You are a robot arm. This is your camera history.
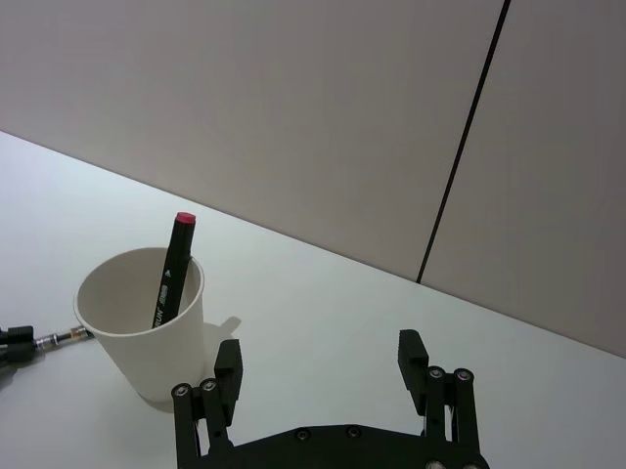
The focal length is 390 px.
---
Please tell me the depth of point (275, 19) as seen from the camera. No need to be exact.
about 14 in
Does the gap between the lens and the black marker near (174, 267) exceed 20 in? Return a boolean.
false
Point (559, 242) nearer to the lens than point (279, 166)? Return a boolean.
true
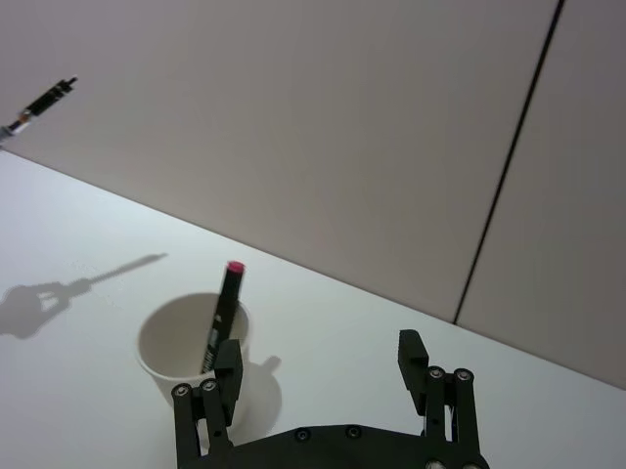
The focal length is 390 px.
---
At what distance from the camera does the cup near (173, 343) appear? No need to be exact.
about 13 in
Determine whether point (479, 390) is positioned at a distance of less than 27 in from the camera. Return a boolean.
true
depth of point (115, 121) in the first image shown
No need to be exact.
about 22 in
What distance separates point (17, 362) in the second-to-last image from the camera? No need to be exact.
about 14 in
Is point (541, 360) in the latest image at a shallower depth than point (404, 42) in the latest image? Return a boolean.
false
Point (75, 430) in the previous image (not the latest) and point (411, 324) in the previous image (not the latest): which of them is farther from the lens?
point (411, 324) in the previous image (not the latest)
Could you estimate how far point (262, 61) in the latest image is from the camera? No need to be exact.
about 16 in
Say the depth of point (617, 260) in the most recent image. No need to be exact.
about 13 in
